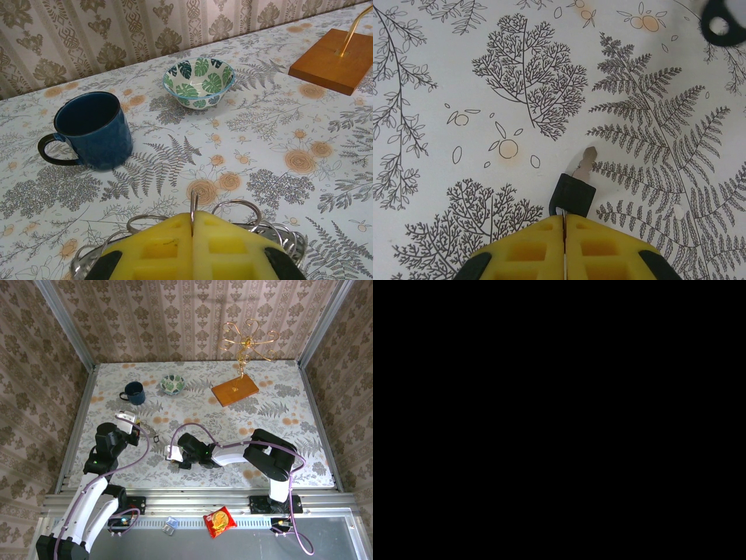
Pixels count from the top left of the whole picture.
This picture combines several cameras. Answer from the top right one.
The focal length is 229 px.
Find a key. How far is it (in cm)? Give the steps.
Location: (574, 190)
Opposite edges: (560, 177), (594, 188)
Span in pixels = √((594 - 560)² + (188 - 177)²) = 36 px
Physical span ≈ 1.7 cm
Distance from the camera = focal length · physical span / span in pixels = 229 · 1.7 / 36 = 10.8 cm
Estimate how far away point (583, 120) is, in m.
0.117
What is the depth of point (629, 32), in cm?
14.1
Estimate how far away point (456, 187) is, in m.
0.097
